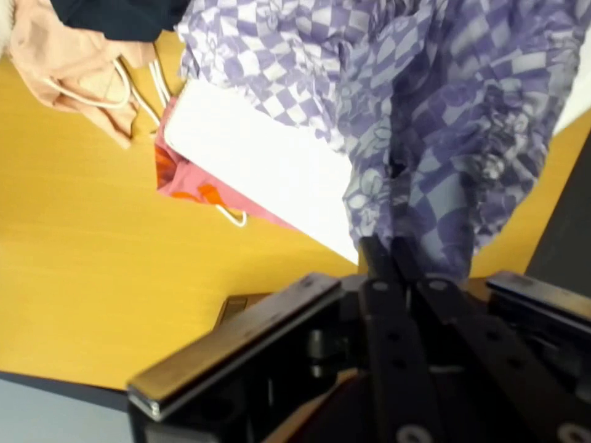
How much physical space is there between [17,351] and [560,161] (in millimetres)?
1167

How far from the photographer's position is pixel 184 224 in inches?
28.30

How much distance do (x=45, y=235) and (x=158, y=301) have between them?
0.224 metres

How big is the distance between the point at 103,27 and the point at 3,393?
2452 millimetres

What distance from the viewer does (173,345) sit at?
0.940 meters

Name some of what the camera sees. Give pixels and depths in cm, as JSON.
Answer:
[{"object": "peach garment", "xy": [75, 74], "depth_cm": 56.3}]

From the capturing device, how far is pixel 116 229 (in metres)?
0.753

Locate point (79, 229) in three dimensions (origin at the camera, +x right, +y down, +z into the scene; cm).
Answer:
(-36.2, 1.3, 76.9)

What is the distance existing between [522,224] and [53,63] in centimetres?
62.3

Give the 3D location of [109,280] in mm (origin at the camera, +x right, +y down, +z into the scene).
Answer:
(-342, 110, 845)

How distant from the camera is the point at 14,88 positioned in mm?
616

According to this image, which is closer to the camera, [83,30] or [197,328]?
[83,30]

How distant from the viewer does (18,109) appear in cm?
63.6

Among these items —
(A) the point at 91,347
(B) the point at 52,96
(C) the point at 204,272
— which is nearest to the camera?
(B) the point at 52,96

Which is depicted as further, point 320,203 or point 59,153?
point 59,153

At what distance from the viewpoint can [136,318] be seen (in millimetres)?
904

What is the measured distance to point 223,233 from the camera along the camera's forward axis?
0.718 meters

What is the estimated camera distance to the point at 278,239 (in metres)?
0.706
